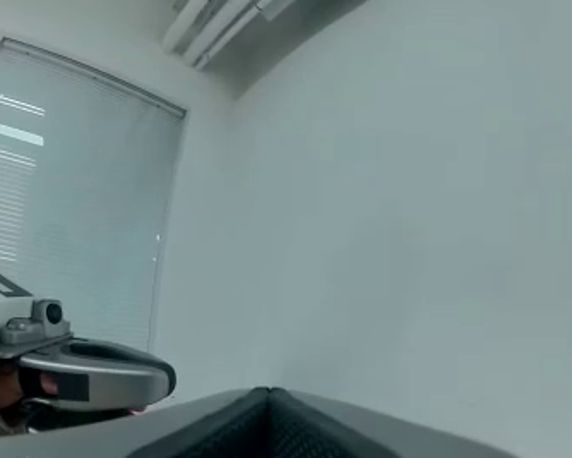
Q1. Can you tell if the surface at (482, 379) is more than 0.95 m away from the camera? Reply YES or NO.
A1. NO

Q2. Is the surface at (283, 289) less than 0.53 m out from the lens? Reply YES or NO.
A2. NO

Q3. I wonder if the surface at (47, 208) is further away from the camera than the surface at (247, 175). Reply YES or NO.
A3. NO

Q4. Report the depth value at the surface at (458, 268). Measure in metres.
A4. 0.514 m

